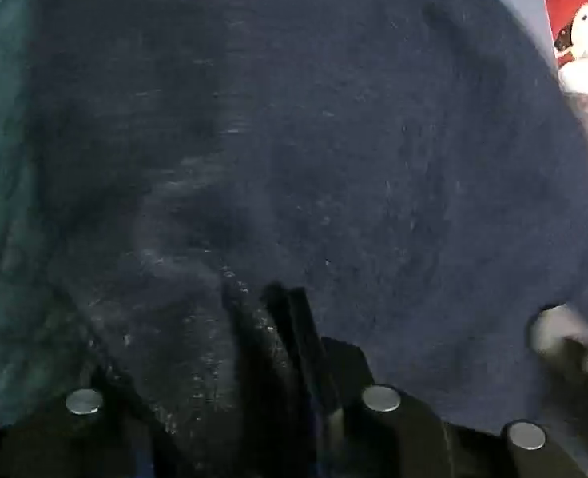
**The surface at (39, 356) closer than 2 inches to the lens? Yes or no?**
no

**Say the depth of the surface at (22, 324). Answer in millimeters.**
115 millimeters

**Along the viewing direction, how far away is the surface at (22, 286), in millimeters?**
115 millimeters

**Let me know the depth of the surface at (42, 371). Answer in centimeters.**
11.9 centimeters

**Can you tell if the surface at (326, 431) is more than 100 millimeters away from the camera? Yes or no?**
no

